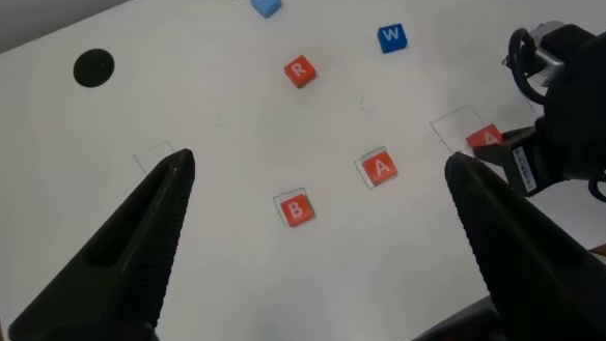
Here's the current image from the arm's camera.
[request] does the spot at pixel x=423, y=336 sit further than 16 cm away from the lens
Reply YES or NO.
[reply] YES
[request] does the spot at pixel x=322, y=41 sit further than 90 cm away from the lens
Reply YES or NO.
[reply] NO
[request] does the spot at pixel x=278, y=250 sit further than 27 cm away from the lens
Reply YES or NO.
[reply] YES
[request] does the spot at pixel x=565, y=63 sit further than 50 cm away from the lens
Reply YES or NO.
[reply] NO
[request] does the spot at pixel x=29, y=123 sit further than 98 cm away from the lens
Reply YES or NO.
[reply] NO
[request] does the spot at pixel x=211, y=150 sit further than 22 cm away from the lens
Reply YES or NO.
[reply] YES
